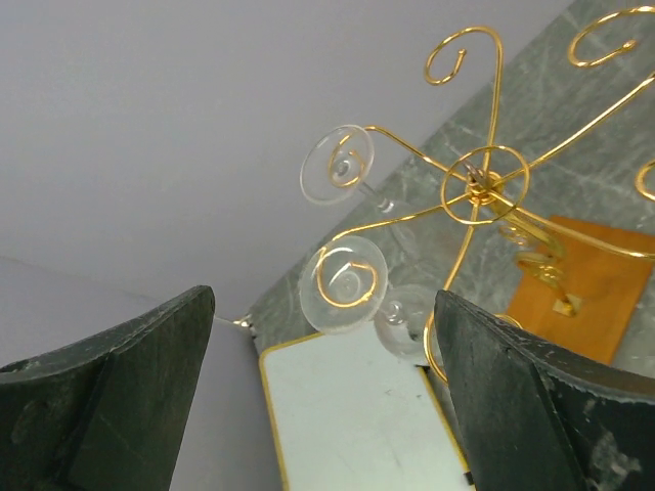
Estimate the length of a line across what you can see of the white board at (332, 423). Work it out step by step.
Physical span ≈ 20.9 cm
Endpoints: (274, 435), (436, 404)
Span in pixels = √((436 - 274)² + (435 - 404)²) = 165 px
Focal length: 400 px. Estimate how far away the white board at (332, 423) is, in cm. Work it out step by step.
Distance from the camera = focal length × physical span / span in pixels = 400 × 20.9 / 165 = 50.7 cm
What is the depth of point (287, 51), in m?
0.519
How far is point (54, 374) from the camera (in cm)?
6.8
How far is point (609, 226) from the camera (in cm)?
49.0
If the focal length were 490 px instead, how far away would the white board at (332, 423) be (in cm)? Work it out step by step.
Distance from the camera = focal length × physical span / span in pixels = 490 × 20.9 / 165 = 62.1 cm
